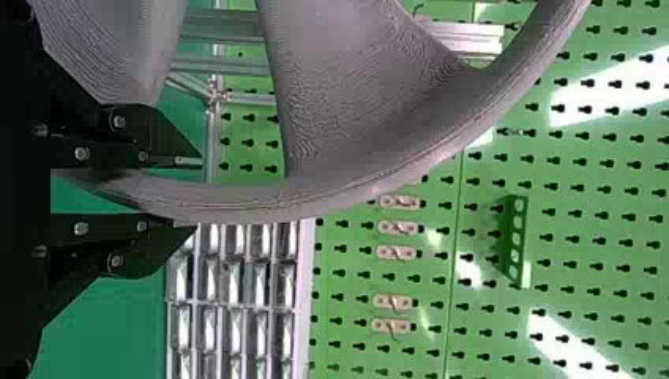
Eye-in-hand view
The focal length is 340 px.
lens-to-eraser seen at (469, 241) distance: can't see any eraser
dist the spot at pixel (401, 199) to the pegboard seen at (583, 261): 14.4 in
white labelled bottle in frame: NO
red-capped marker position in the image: not in view
